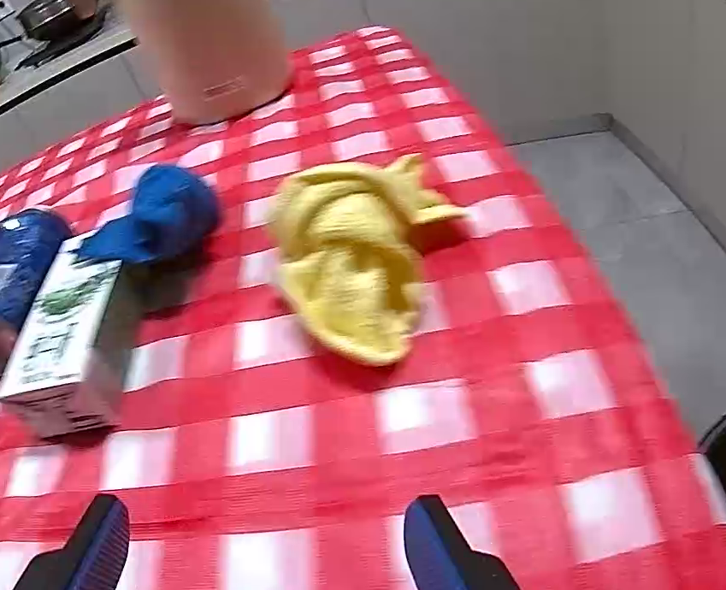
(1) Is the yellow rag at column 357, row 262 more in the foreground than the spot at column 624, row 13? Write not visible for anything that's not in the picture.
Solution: yes
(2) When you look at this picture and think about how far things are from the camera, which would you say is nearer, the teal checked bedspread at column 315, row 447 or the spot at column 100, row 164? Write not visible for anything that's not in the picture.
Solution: not visible
